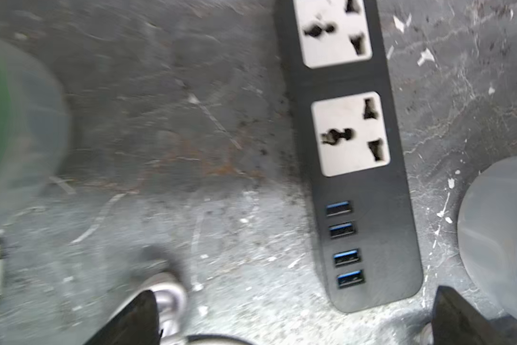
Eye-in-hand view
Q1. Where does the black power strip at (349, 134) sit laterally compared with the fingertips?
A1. Roughly 2.6 centimeters right.

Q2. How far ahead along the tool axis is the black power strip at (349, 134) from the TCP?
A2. 7.7 centimeters in the pointing direction.

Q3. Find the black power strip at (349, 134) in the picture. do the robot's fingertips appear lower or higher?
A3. In the picture, the robot's fingertips appear lower than the black power strip at (349, 134).

